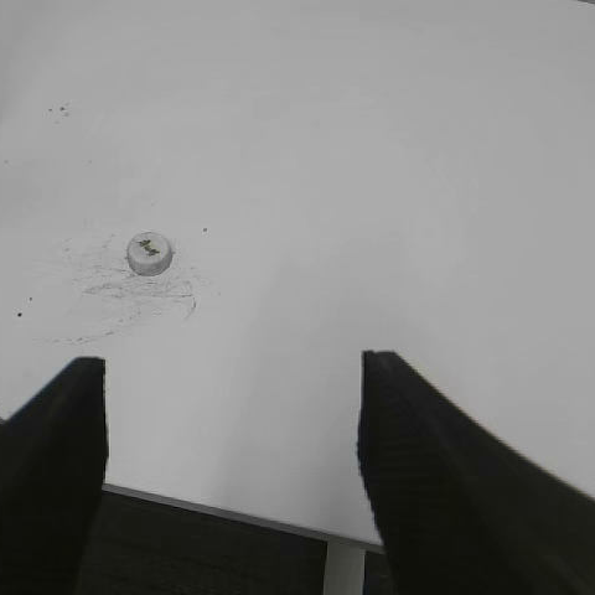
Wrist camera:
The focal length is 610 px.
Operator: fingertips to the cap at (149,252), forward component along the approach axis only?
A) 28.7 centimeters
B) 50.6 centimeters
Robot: A) 28.7 centimeters
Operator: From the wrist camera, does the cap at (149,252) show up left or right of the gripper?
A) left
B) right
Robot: A) left
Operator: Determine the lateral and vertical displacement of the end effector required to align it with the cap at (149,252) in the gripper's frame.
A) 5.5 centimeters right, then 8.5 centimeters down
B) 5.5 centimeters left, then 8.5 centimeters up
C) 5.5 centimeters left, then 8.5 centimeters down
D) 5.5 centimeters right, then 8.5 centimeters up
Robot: C) 5.5 centimeters left, then 8.5 centimeters down
